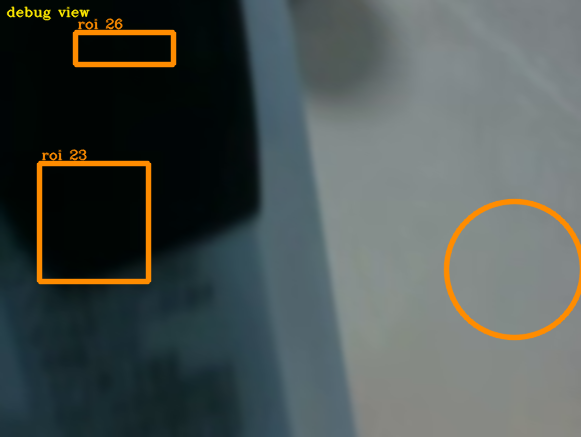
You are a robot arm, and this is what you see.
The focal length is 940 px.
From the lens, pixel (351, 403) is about 38.2 cm away.
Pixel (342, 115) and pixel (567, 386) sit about 15.3 cm from each other.
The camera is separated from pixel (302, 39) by 45.6 cm.
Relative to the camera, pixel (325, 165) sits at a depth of 42.8 cm.
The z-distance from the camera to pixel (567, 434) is 39.8 cm.
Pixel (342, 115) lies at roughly 44.2 cm from the camera.
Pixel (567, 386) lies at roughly 40.8 cm from the camera.
